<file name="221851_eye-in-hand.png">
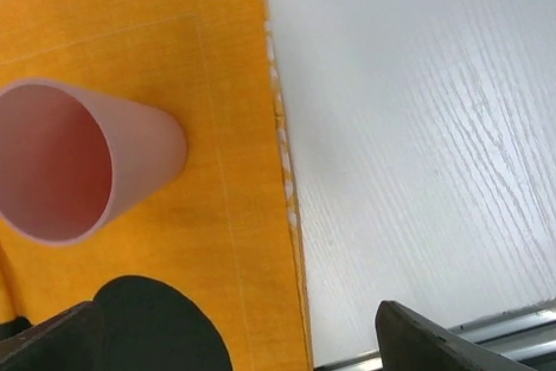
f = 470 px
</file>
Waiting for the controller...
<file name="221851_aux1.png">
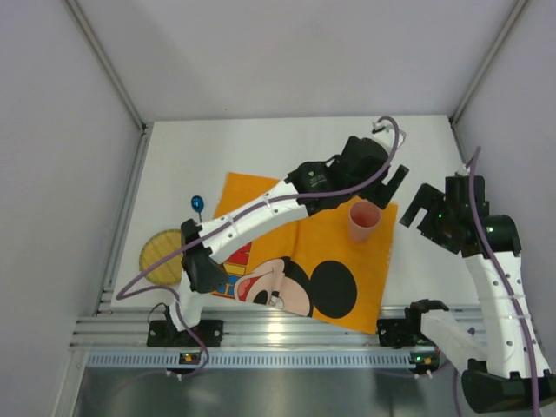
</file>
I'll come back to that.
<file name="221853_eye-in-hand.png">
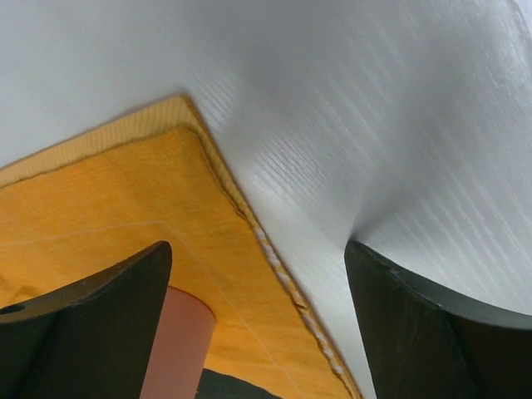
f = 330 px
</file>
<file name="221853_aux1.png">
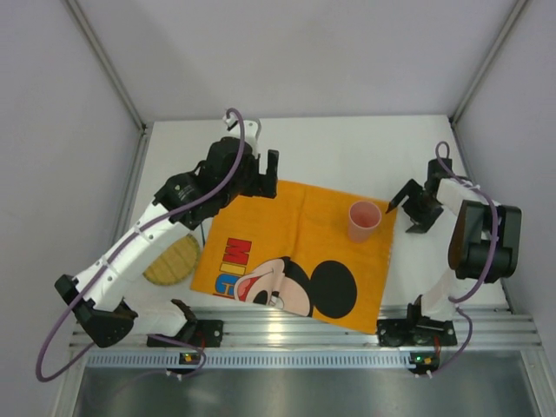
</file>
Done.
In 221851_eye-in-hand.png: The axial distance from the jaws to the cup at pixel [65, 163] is 15.6 cm.
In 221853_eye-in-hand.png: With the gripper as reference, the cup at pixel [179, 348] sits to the left.
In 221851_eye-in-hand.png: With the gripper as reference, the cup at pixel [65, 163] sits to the left.
